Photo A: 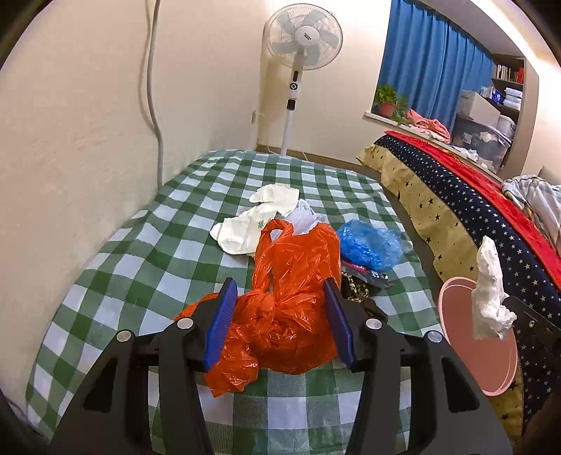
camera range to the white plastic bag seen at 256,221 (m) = 0.269
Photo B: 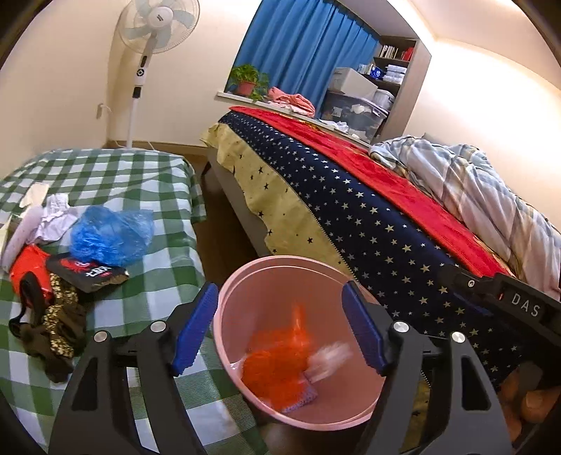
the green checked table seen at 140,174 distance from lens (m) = 0.346
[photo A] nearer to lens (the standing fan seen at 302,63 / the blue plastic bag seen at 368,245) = blue plastic bag
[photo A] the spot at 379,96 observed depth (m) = 1.385
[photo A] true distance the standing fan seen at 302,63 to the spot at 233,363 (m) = 1.367
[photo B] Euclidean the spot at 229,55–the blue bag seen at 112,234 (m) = 1.498
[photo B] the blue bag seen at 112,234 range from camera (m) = 0.186
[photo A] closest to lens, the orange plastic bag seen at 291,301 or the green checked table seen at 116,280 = orange plastic bag
